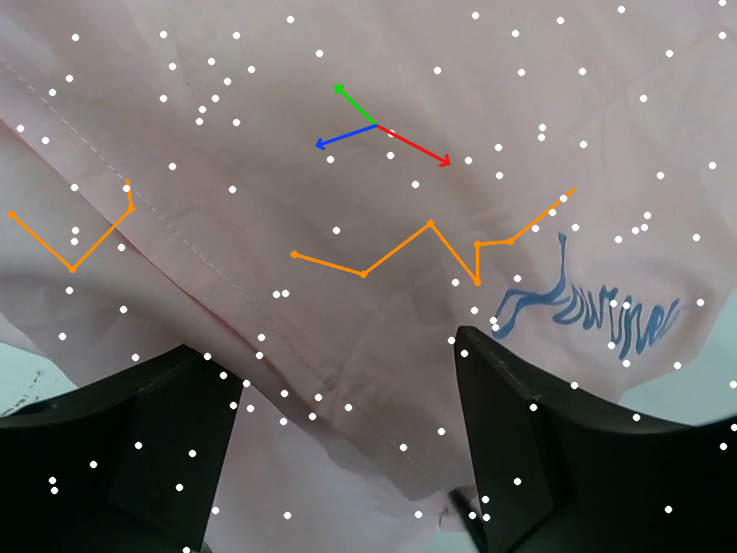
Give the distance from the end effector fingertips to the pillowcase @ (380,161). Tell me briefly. Looks like 0.055 m.
